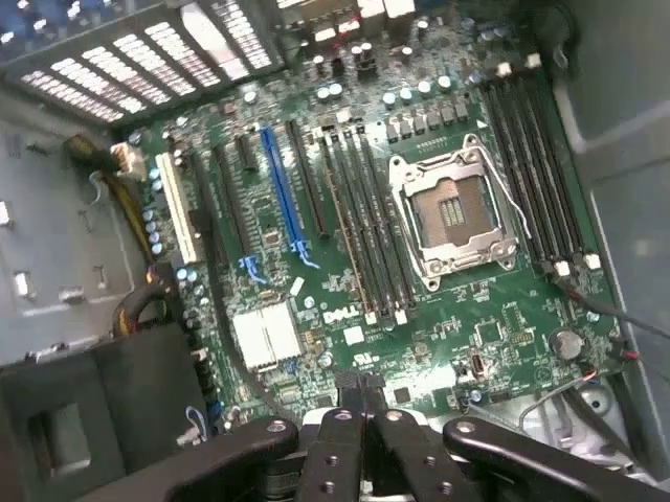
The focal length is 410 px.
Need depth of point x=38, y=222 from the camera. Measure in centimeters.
About 23.5 cm
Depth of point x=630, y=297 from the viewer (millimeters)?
About 275 mm
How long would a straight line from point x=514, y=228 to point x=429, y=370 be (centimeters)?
About 12.2 cm
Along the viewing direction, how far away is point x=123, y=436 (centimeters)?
About 21.6 cm
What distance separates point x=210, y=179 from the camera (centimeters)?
About 32.6 cm
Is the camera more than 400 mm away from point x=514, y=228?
No
